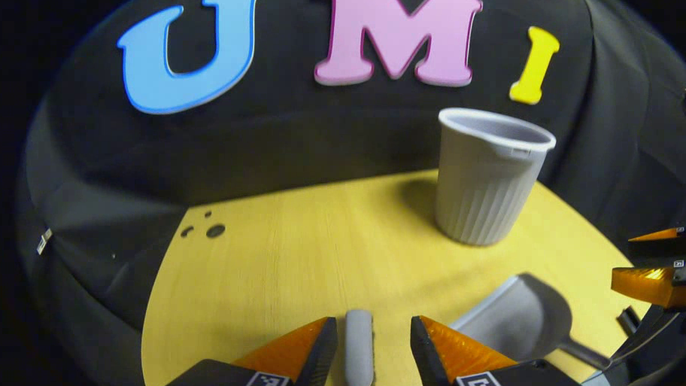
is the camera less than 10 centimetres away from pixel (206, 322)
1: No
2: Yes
1

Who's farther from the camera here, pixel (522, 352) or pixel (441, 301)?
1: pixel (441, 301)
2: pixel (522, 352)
1

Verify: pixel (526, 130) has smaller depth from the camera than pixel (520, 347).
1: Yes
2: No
2

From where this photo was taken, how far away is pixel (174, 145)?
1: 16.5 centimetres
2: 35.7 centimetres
2

